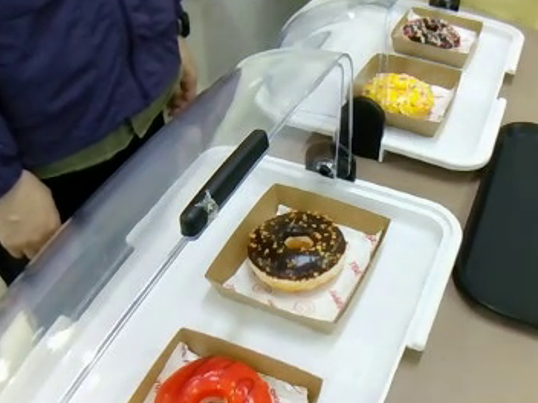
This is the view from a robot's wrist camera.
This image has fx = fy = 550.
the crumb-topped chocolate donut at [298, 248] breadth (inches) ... 3.5
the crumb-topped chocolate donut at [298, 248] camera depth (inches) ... 20.3
